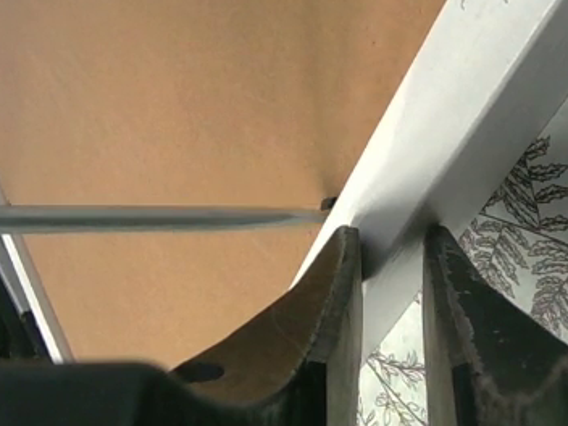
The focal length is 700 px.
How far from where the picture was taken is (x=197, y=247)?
228 millimetres

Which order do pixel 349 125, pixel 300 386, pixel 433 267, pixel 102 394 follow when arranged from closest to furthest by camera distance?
pixel 102 394 < pixel 300 386 < pixel 433 267 < pixel 349 125

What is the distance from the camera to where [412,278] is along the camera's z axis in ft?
0.515

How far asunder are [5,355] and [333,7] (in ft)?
1.673

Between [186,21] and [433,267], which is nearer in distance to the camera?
[433,267]

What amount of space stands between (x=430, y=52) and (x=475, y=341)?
0.058 m

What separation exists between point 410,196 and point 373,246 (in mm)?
17

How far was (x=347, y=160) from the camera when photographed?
0.156 m

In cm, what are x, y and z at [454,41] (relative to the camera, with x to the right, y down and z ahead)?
(2.9, -2.9, 11.5)

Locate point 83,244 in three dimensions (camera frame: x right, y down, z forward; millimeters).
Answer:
(-86, 13, 326)

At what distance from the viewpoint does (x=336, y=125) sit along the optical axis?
0.515ft

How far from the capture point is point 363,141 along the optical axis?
150 mm

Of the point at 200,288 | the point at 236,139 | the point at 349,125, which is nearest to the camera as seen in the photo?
the point at 349,125

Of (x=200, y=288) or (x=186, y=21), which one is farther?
(x=200, y=288)

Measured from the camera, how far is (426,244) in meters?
0.129

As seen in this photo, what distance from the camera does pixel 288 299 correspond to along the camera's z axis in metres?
0.103

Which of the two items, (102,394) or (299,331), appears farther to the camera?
(299,331)

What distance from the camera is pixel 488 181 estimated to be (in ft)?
0.454

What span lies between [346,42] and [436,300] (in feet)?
0.219

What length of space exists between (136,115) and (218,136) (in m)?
0.056

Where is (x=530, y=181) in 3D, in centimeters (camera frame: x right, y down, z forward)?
(5.1, -0.6, 13.8)

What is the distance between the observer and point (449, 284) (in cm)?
10.4
